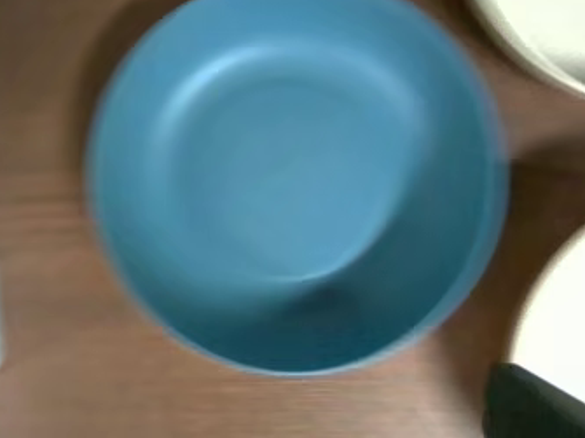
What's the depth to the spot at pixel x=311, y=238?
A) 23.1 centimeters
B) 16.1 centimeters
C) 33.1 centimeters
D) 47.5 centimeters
C
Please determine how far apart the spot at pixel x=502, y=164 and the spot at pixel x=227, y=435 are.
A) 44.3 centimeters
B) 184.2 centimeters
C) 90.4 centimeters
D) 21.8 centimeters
D
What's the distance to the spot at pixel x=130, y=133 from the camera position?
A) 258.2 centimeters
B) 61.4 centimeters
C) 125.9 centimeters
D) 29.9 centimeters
D
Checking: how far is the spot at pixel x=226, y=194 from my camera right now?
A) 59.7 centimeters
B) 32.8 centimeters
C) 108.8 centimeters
B
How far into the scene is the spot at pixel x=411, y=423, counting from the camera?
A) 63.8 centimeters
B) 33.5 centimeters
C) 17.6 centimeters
B
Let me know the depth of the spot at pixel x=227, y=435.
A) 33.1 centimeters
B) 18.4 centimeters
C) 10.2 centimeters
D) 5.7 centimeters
A
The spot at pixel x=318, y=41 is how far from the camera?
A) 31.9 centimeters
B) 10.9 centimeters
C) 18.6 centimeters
A
